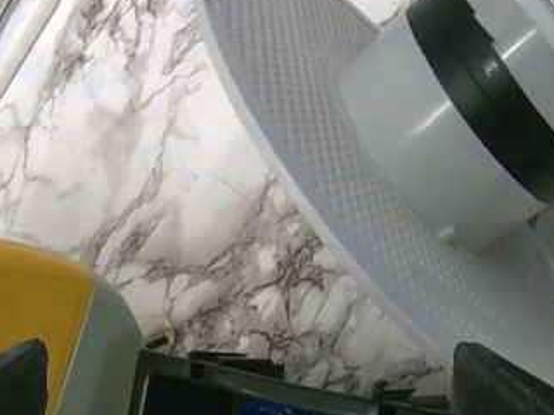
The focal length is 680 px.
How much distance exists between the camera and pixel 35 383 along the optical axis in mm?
137

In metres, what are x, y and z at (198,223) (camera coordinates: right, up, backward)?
(-0.047, -0.010, -0.410)

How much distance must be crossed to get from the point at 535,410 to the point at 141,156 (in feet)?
1.215

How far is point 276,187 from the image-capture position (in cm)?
38.9

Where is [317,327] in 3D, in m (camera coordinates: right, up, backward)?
(0.022, -0.064, -0.359)

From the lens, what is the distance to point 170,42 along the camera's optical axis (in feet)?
1.472

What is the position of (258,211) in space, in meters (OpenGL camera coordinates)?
(-0.010, -0.003, -0.391)

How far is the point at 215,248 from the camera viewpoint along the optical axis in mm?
400

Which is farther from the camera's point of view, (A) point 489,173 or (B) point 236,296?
(B) point 236,296

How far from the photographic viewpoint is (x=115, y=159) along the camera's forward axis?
452mm

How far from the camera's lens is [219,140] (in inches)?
16.32

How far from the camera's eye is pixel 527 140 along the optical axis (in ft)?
0.613

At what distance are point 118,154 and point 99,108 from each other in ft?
0.133

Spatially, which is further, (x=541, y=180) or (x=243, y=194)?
(x=243, y=194)

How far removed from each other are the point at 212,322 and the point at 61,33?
25.1 cm

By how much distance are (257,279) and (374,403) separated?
14.0cm

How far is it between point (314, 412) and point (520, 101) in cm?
14.7

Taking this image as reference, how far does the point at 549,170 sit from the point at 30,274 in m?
0.204

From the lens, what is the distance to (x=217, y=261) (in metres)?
0.397

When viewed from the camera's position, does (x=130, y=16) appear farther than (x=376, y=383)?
Yes

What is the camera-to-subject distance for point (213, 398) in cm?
34.6

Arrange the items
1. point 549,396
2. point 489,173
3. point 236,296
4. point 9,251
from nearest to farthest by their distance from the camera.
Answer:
point 549,396 → point 489,173 → point 9,251 → point 236,296

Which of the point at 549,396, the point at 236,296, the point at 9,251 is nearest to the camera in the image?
the point at 549,396
